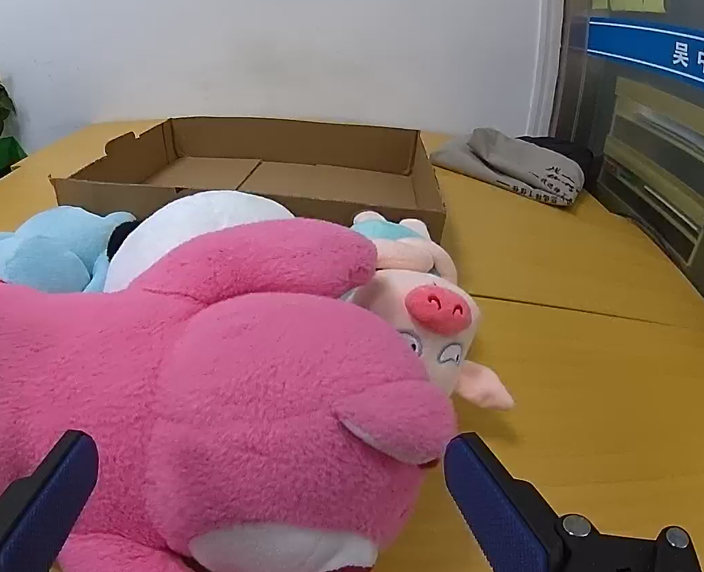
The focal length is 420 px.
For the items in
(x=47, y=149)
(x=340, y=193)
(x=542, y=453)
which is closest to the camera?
(x=542, y=453)

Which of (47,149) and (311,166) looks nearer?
(311,166)

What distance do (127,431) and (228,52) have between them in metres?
1.10

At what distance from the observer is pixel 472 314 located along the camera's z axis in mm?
262

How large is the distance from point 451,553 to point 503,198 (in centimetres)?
63.6

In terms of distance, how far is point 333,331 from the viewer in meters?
0.17

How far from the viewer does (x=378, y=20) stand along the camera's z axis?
3.048 ft

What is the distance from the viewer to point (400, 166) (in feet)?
2.30

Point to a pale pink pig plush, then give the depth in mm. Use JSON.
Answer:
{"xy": [441, 319], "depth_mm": 243}

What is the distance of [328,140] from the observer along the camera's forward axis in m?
0.68

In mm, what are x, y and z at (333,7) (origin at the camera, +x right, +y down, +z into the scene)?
(-13, -712, 911)

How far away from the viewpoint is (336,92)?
104.0 centimetres

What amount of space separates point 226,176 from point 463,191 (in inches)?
15.86

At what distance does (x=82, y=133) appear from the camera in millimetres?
955

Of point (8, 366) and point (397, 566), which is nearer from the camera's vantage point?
point (8, 366)

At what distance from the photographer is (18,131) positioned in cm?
103.2

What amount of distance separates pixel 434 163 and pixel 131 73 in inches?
34.62

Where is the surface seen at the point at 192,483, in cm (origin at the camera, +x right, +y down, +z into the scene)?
(-5.5, 7.0, 13.0)
